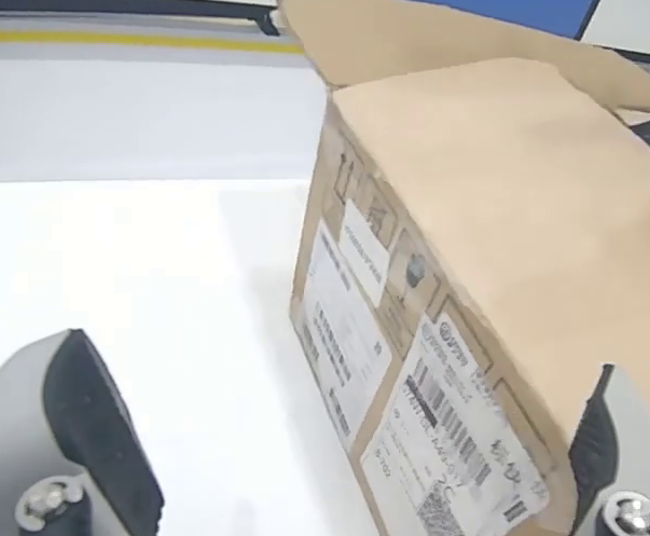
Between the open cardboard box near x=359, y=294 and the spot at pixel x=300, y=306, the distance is 9.5 cm.
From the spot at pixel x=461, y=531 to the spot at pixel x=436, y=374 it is 6.3 cm.
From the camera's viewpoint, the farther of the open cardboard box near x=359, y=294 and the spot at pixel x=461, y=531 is the open cardboard box near x=359, y=294.
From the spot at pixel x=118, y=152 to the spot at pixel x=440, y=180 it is 148.1 cm.
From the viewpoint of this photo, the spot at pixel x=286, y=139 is 176.0 cm away.
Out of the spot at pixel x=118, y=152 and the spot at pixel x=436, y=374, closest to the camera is the spot at pixel x=436, y=374.
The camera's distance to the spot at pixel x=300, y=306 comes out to 34.5 cm.
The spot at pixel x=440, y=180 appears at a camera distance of 21.9 cm.
